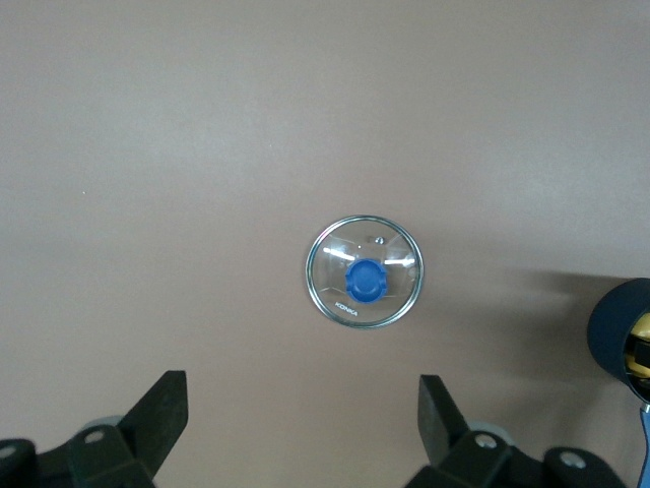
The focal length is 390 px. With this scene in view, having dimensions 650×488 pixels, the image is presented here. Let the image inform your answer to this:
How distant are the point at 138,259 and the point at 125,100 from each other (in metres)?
0.232

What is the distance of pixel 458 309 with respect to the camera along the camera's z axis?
595 mm

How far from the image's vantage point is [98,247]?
592 millimetres

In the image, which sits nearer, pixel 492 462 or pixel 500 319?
pixel 492 462

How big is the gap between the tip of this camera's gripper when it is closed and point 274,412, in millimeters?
508

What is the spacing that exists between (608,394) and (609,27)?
53.8cm

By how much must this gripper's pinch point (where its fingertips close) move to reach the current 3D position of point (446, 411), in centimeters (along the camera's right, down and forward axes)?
(4.7, -1.1, -4.2)

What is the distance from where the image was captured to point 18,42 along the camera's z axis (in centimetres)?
54.9

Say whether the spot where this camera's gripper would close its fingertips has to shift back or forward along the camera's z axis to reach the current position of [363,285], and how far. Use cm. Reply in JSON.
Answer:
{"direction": "forward", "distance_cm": 36.6}

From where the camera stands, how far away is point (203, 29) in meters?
0.543

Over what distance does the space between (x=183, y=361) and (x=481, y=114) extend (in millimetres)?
580

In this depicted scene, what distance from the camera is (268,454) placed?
2.089 feet

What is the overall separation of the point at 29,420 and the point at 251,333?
39.6 cm

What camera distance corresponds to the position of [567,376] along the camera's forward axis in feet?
1.992

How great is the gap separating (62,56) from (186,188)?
0.819 feet

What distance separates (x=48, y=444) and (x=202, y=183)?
0.504 metres

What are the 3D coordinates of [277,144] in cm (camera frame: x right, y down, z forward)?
(-7.2, -14.8, 56.5)

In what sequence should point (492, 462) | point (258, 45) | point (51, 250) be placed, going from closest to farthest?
point (492, 462) < point (258, 45) < point (51, 250)

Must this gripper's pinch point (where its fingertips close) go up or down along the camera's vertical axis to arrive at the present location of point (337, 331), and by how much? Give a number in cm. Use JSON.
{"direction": "down", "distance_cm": 6.6}

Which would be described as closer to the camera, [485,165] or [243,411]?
[485,165]

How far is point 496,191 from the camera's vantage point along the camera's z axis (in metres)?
0.569

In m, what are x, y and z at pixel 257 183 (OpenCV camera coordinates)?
(-0.103, -0.094, 0.574)

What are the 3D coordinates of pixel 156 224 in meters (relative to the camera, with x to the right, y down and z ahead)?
(-0.256, -0.036, 0.585)

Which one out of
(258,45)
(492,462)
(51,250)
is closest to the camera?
(492,462)

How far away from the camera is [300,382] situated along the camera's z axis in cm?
61.8

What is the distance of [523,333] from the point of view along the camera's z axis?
0.598m
